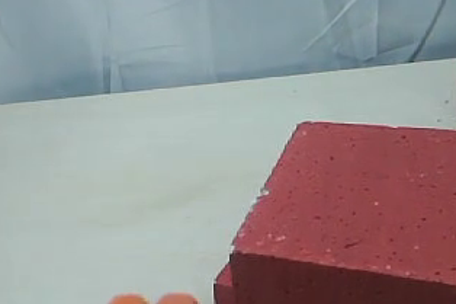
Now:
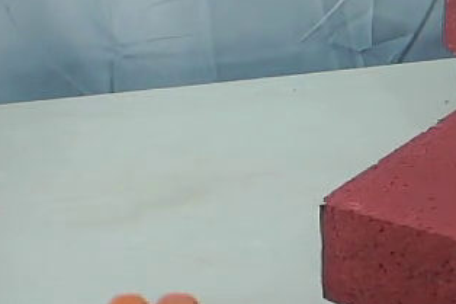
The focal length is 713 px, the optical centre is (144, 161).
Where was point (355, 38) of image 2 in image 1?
[359, 47]
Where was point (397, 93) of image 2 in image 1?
[399, 101]
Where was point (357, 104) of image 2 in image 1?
[359, 111]
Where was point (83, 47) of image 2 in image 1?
[84, 50]
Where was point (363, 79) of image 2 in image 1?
[366, 86]
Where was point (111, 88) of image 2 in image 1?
[111, 92]
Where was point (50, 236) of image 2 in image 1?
[46, 243]
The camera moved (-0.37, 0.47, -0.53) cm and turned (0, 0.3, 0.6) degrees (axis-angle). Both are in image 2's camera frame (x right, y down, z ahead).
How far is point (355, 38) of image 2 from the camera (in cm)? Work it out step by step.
Same point in image 1: (359, 47)
Lens distortion: small
With the camera's turn undone = (359, 47) rotated by (0, -0.3, -0.6) degrees = (354, 45)
Shift in y = 45 − 38 = 7 px, too small to triangulate
Depth ≈ 69.4 cm
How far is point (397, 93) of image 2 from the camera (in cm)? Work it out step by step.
Same point in image 1: (399, 101)
Lens distortion: small
With the camera's turn undone = (399, 101) rotated by (0, -0.3, -0.6) degrees = (394, 98)
Shift in y = 98 − 93 = 5 px, too small to triangulate
Depth ≈ 62.5 cm
